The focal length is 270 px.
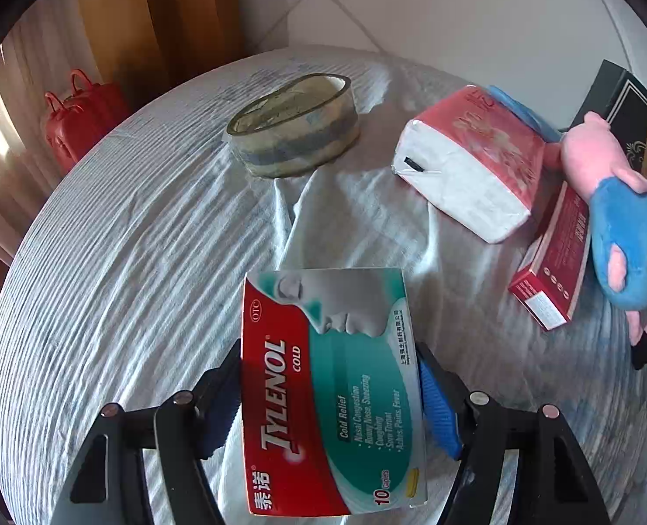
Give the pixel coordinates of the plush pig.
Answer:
(622, 224)

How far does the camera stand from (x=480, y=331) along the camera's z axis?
128mm

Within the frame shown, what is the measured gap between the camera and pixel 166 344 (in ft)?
0.408

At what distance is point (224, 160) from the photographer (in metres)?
0.194

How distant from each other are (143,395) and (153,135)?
0.850 ft

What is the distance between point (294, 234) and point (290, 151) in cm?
6.0

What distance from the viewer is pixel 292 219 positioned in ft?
0.533

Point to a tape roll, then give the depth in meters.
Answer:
[292, 125], 0.157 meters

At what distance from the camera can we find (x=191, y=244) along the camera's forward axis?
0.155 m

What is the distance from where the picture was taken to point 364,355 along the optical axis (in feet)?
0.306

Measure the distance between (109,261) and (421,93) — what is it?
0.360 metres

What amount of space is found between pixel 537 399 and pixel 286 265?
0.565ft

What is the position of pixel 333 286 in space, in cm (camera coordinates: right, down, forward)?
(0.4, 1.0, 11.1)

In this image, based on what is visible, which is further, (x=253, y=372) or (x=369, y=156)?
(x=369, y=156)

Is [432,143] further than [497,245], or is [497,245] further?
[497,245]

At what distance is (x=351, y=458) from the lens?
0.230 feet

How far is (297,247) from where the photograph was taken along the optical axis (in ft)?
0.499

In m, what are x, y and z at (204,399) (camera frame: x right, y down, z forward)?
(-0.036, 0.041, 0.068)

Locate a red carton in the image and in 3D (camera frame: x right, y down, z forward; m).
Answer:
(552, 259), at (0.143, -0.004, 0.123)

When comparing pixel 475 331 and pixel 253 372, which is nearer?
pixel 253 372
